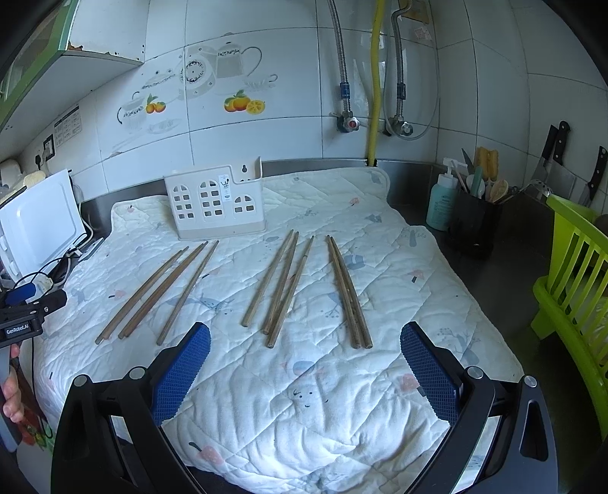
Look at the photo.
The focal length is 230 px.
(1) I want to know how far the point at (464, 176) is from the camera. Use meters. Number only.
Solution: 0.397
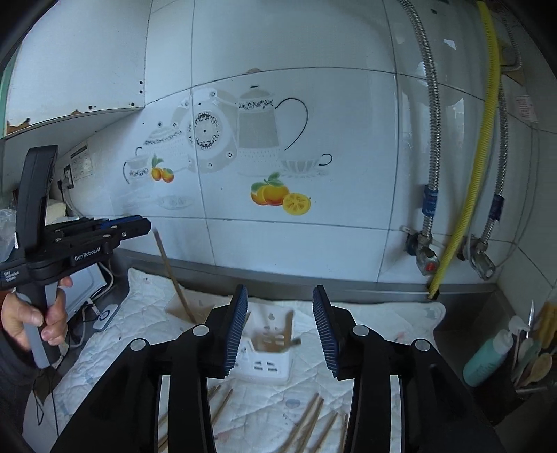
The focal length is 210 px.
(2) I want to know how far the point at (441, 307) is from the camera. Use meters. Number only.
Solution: 0.318
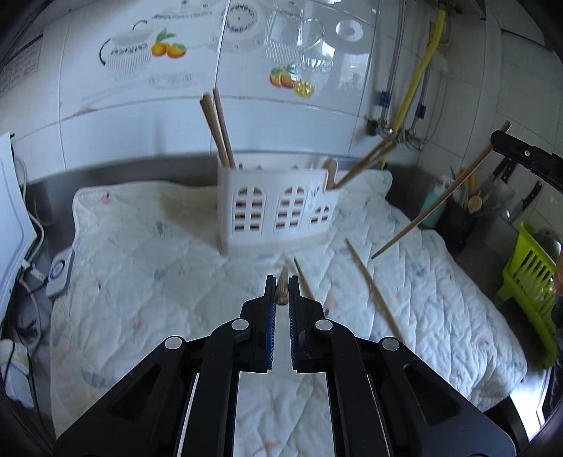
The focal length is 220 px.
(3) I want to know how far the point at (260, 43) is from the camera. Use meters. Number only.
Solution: 0.291
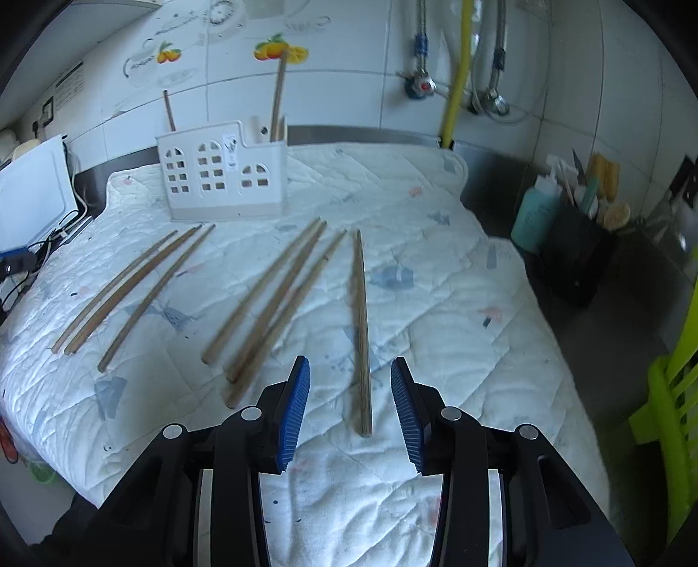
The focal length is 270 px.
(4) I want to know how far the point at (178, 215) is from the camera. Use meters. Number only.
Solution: 0.345
